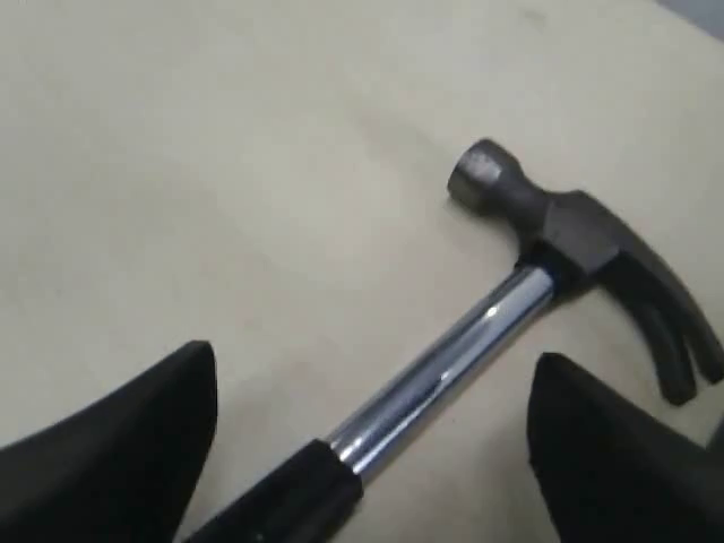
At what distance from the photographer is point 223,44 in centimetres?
22.7

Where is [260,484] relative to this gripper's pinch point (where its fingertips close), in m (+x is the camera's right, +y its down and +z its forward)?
(-0.024, 0.018, 0.004)

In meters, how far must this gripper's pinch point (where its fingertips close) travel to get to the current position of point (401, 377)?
0.027

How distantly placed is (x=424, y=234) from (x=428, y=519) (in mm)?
86

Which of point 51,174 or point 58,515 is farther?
point 51,174

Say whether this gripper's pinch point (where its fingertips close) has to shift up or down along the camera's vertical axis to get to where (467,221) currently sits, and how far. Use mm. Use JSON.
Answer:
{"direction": "up", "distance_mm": 43}

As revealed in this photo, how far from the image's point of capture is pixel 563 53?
0.253m

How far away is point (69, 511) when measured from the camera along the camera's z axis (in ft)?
0.209

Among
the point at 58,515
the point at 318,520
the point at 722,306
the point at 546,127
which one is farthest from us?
the point at 546,127

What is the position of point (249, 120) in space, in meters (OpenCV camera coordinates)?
(-0.040, -0.047, 0.203)

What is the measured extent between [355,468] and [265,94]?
14.2 centimetres

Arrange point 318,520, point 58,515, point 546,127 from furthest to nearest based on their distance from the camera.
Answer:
point 546,127 > point 318,520 > point 58,515

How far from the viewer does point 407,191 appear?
0.631 feet

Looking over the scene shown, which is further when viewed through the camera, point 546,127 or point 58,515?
point 546,127

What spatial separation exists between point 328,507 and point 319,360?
4.1cm

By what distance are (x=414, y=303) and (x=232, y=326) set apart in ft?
0.174

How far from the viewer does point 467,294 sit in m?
0.169

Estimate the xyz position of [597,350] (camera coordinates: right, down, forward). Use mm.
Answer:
(68, 29, 160)

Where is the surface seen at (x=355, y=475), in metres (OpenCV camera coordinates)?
(-0.001, 0.051, 0.126)

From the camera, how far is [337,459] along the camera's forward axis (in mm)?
127

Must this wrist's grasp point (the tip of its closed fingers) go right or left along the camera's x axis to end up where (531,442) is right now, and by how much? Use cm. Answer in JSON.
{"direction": "right", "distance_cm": 3.4}

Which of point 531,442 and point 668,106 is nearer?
point 531,442

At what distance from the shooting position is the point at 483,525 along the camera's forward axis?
0.129 m

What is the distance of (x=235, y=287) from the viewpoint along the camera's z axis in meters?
0.162

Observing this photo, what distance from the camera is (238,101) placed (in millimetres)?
208

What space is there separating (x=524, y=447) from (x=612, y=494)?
58 mm

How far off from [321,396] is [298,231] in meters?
0.055
